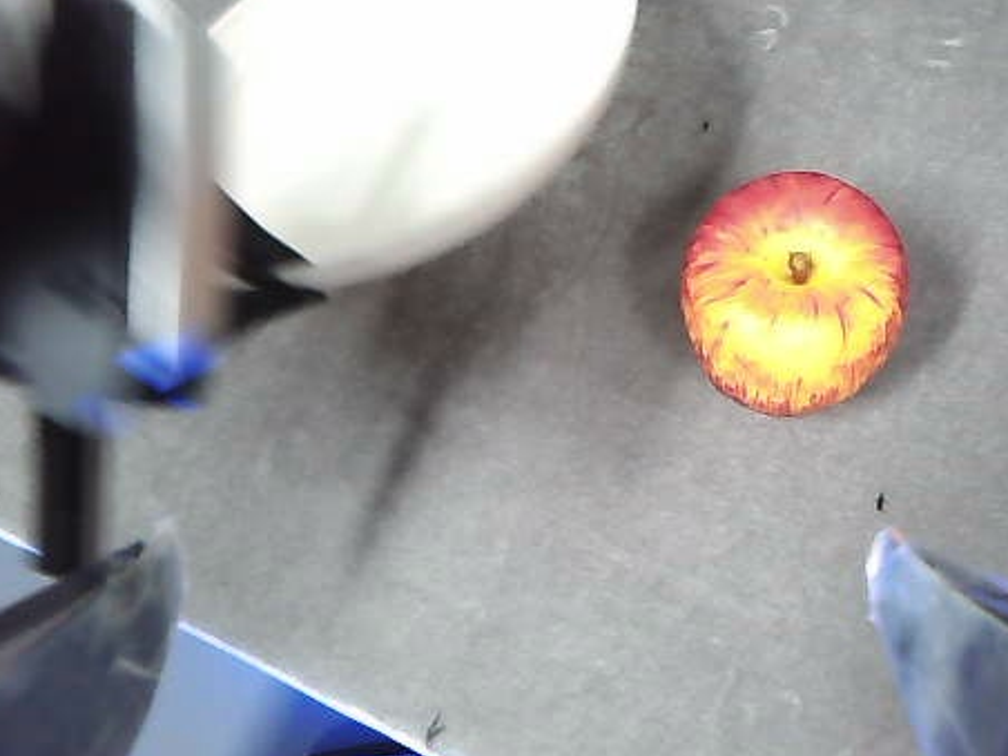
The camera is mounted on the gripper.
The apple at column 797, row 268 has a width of 6.5 cm.
